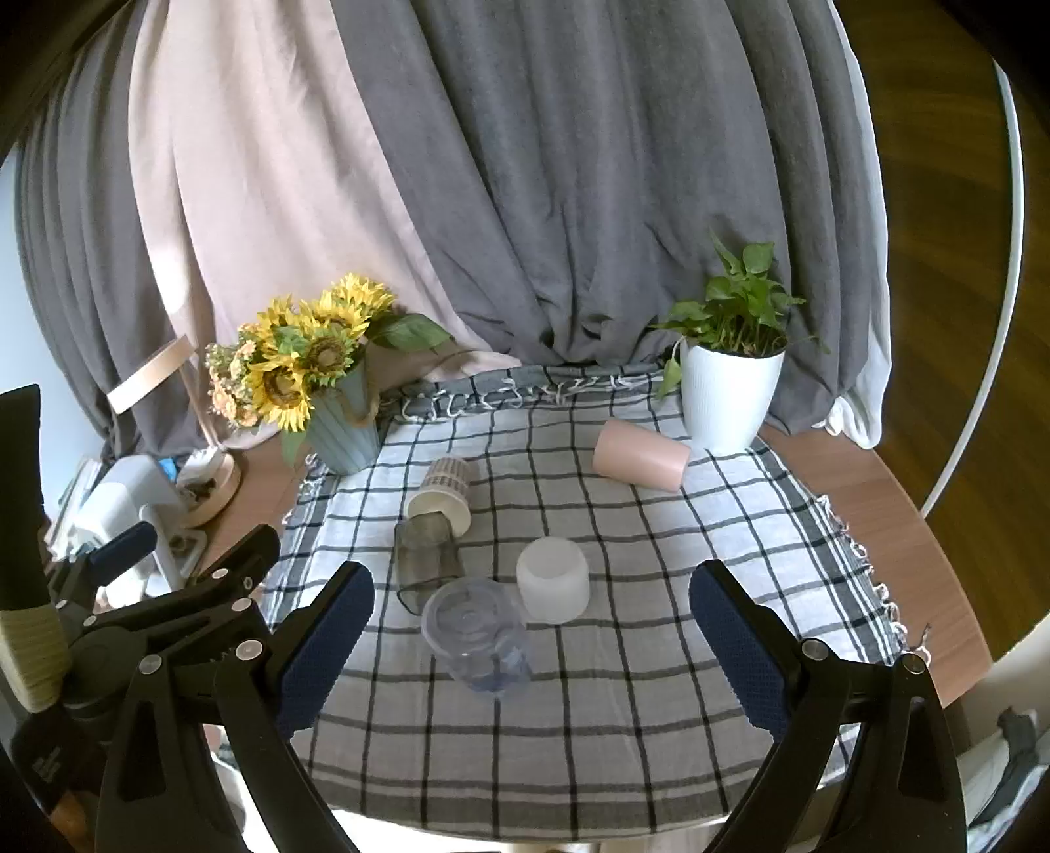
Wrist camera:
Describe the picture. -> Black gripper jaws reach over a table with a checked cloth, where several cups lie or stand in front of sunflowers, a potted plant and grey and pink curtains.
Across, is the frosted white cup at pixel x=552, y=579 bigger than 1 inch? Answer yes or no. -> Yes
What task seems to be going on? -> Picking up or arranging cups
What distance separates the checked cloth at pixel x=657, y=683 from the camera? Use a full sentence. -> The camera sees the checked cloth at pixel x=657, y=683 at a depth of 11.5 inches.
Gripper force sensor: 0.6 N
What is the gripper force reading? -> 0.6 N
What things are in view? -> Several cups, a vase of sunflowers, a potted plant, a lamp, a checked cloth, curtains and black gripper jaws are in view.
